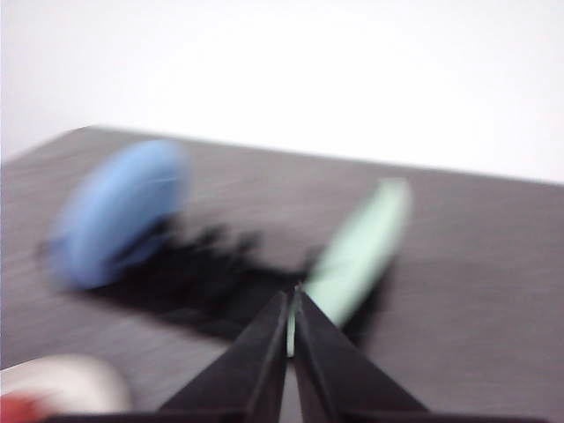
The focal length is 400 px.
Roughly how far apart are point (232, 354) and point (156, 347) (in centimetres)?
40.8

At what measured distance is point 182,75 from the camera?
846 mm

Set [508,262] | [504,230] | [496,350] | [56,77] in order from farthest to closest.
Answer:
[56,77], [504,230], [508,262], [496,350]

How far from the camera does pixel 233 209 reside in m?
0.684

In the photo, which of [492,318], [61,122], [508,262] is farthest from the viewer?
[61,122]

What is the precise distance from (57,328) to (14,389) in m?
0.088

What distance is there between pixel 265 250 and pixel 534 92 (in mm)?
490

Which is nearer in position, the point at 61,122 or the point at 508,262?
the point at 508,262

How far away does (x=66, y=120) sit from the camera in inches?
40.70

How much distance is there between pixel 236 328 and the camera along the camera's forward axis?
0.460m

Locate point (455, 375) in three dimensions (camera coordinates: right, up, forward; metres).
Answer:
(0.167, -0.167, 0.405)

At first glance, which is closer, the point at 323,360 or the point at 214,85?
the point at 323,360

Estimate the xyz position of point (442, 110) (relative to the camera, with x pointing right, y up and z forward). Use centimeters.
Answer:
(26.6, 17.3, 69.5)

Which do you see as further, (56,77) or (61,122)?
(61,122)

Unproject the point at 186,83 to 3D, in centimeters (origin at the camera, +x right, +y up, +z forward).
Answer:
(-22.0, 27.1, 85.1)

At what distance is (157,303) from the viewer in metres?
0.454

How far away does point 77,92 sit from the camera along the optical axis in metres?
0.973

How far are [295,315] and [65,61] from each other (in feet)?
3.437

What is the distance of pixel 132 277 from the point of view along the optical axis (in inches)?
20.60

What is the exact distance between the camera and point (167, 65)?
846 millimetres

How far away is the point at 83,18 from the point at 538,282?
0.972m

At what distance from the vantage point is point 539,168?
2.247 ft

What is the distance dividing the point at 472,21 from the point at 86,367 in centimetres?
70.2
